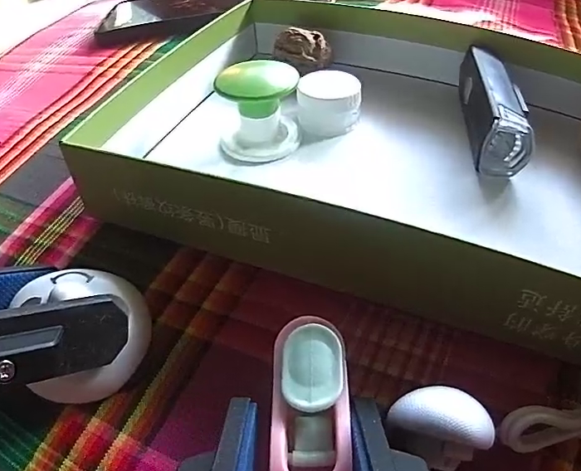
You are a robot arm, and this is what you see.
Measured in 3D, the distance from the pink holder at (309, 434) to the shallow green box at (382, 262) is 5.2 cm.
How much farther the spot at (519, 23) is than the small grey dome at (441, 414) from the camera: 21.5 cm.
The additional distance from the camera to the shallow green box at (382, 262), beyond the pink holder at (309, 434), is 3.1 cm.
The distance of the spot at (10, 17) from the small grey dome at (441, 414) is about 51.8 cm.
